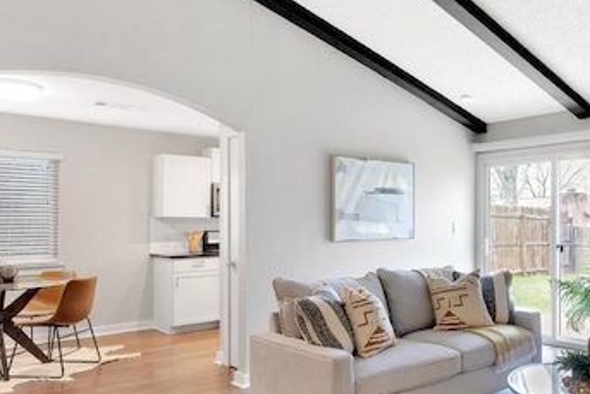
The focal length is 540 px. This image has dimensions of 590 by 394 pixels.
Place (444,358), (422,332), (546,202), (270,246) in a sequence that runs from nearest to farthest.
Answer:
1. (444,358)
2. (422,332)
3. (270,246)
4. (546,202)

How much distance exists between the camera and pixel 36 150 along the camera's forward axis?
6178 mm

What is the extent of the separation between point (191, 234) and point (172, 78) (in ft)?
10.6

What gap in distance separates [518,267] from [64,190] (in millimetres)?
4961

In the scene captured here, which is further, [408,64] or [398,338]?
[408,64]

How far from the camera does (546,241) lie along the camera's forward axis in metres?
5.15

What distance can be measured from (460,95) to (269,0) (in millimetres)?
2064

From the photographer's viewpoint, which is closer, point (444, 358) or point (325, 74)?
point (444, 358)

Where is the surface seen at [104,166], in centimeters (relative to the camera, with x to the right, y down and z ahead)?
(-210, -32, 654)

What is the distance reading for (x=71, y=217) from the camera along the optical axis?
6304 millimetres

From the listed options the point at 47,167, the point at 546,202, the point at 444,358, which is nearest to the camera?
the point at 444,358

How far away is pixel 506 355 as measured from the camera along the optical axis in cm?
343

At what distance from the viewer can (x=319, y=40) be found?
15.7 ft

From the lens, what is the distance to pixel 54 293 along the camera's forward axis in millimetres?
5603

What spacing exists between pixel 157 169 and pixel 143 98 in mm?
1669

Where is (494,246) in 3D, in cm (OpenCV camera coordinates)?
(224, 55, 576)

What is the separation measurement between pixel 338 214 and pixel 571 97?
2339 mm

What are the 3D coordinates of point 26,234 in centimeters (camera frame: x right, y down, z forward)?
(-277, 43, 616)

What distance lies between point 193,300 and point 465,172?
11.3 ft

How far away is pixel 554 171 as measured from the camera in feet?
16.9

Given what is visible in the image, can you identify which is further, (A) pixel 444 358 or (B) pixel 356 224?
(B) pixel 356 224

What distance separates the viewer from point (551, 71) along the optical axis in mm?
4341

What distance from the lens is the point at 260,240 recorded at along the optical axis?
14.2ft
